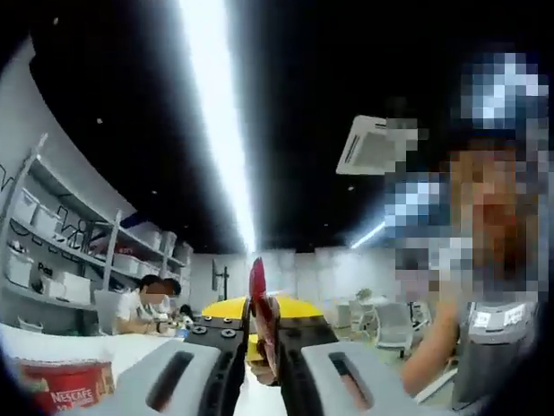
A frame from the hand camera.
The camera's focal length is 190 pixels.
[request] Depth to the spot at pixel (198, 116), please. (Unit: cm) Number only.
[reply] 162.7
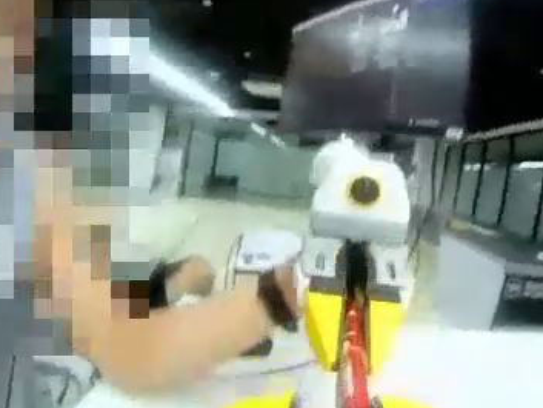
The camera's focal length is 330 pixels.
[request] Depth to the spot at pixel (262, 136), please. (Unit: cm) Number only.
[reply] 480.8
